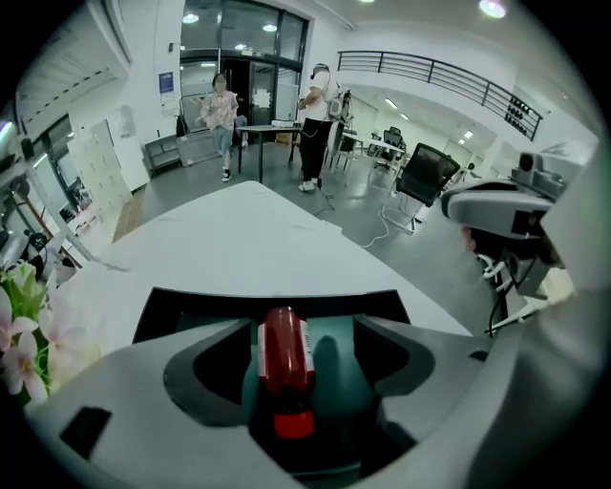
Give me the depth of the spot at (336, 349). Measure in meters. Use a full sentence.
The depth of the spot at (336, 349) is 0.128m.
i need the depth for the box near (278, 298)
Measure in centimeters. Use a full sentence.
In this image, the depth of the box near (278, 298) is roughly 11.6cm.
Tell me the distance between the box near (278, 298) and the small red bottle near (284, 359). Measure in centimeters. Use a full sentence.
Going straight from the box near (278, 298) to the small red bottle near (284, 359) covers 4.8cm.
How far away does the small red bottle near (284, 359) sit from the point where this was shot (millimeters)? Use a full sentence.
The small red bottle near (284, 359) lies at roughly 88mm from the camera.
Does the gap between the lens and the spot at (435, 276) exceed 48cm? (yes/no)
Yes.
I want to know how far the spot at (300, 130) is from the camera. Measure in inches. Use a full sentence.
The spot at (300, 130) appears at a camera distance of 63.0in.
